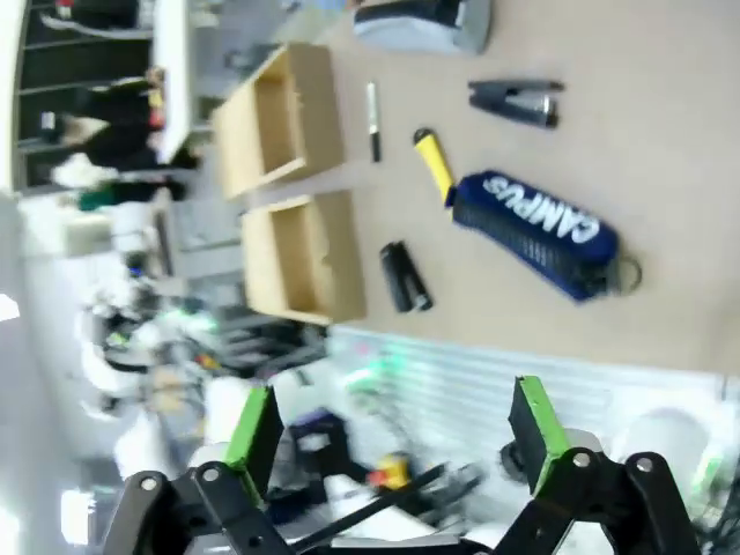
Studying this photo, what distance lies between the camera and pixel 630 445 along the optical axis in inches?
18.50

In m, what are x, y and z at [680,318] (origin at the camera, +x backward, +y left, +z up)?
(-0.352, -0.320, -0.034)

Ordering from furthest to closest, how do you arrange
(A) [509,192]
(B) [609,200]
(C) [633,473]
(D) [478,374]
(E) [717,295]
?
(D) [478,374] → (A) [509,192] → (B) [609,200] → (E) [717,295] → (C) [633,473]

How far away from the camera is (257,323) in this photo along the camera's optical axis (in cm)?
251.4

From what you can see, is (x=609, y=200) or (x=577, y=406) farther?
(x=577, y=406)

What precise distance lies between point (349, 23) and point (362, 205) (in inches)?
13.49

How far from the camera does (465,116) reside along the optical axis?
526 millimetres

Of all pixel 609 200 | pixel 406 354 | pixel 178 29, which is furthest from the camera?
pixel 178 29

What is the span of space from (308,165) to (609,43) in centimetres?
52.0

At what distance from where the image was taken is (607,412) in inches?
22.53

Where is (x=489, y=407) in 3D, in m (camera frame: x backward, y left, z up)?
(-0.784, -0.235, -0.239)

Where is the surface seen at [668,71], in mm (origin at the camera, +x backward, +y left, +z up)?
(-304, -297, 214)

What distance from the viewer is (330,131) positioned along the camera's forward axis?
735 millimetres

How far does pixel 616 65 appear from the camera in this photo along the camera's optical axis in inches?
13.72

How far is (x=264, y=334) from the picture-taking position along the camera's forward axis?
2762mm

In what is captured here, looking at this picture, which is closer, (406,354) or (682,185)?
(682,185)

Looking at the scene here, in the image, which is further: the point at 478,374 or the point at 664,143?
the point at 478,374

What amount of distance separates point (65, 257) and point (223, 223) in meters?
2.992

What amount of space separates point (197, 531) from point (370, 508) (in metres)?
0.664

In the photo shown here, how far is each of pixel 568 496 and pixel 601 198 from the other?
1.344 ft

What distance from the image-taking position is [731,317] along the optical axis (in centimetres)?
30.3

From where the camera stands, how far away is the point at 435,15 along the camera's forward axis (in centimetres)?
42.7

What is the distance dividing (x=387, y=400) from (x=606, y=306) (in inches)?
28.57
